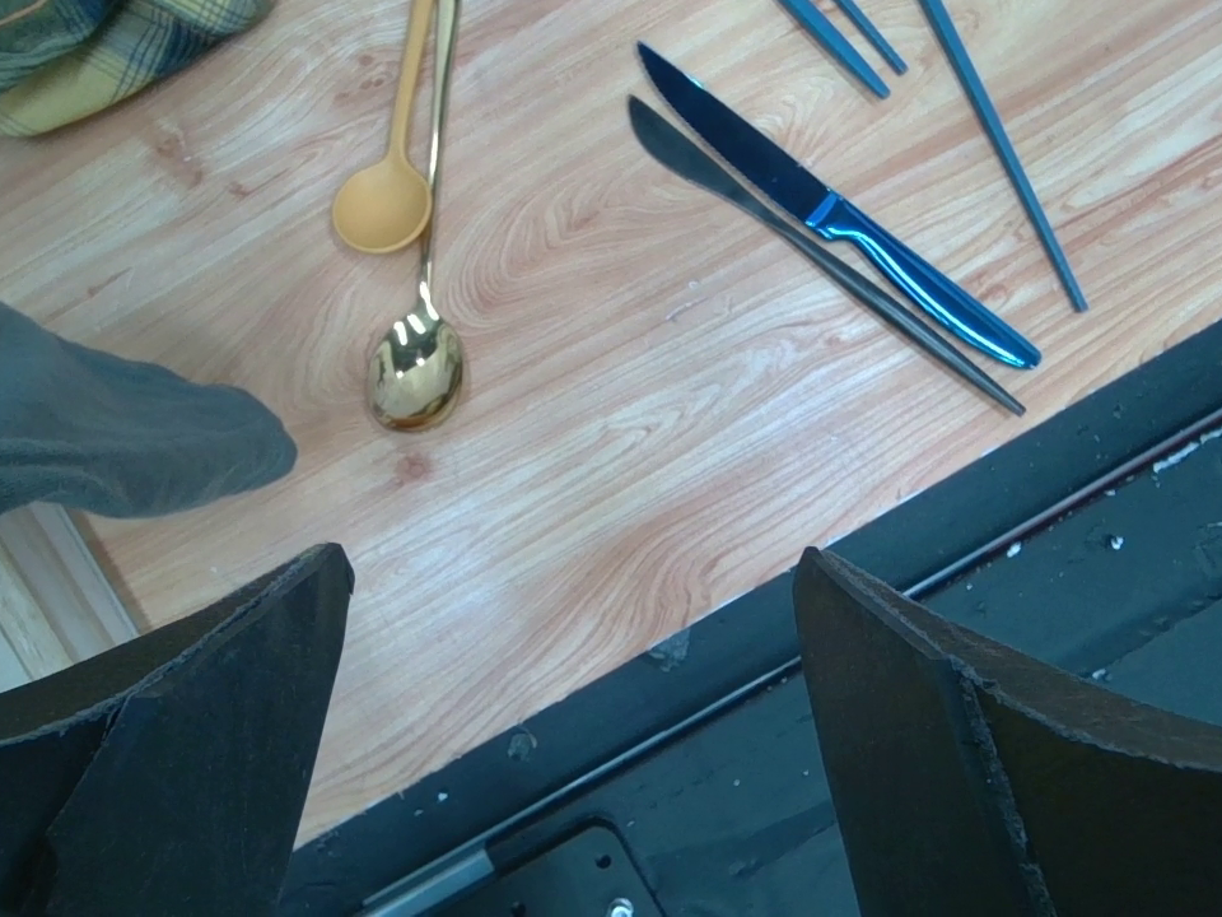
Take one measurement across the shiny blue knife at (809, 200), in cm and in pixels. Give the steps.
True size ≈ 20.3 cm
Edges: (648, 74), (1024, 367)
Size in the image = √((1024 - 648)² + (367 - 74)²) = 477 px
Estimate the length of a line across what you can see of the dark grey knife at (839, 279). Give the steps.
True size ≈ 19.1 cm
Edges: (629, 114), (980, 390)
Size in the image = √((980 - 629)² + (390 - 114)²) = 447 px
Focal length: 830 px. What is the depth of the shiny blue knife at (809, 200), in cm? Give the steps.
Distance from the camera = focal length × true size / size in the image = 830 × 20.3 / 477 = 35.3 cm
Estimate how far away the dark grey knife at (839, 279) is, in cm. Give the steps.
Distance from the camera = focal length × true size / size in the image = 830 × 19.1 / 447 = 35.5 cm
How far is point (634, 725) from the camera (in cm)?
36.2
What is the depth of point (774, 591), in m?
0.356
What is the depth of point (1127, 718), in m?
0.077
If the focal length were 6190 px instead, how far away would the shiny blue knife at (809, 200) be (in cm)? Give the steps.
Distance from the camera = focal length × true size / size in the image = 6190 × 20.3 / 477 = 263.4 cm
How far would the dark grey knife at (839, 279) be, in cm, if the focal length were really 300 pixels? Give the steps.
Distance from the camera = focal length × true size / size in the image = 300 × 19.1 / 447 = 12.8 cm
